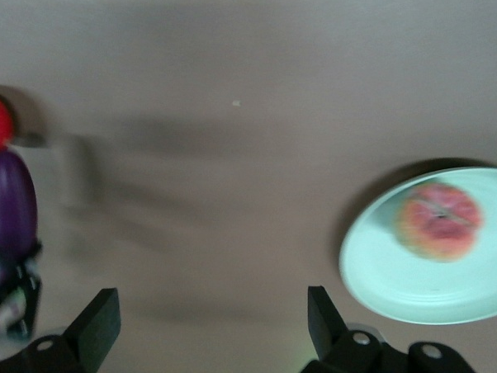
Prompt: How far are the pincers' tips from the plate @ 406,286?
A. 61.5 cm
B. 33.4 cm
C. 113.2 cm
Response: B

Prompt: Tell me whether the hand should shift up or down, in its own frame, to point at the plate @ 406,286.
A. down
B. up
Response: A

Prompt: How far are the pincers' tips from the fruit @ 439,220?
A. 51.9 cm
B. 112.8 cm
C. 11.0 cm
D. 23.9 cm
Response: D

